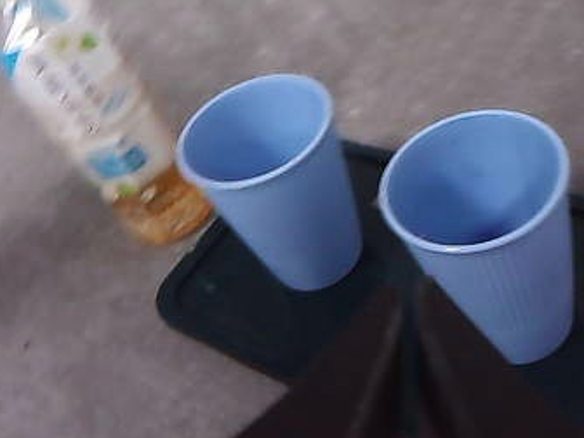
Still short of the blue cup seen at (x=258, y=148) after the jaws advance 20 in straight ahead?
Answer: no
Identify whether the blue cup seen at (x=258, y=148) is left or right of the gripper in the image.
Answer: left
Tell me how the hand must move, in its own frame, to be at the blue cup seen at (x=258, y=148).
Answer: left by 3.3 in / down by 4.1 in / forward by 12.0 in
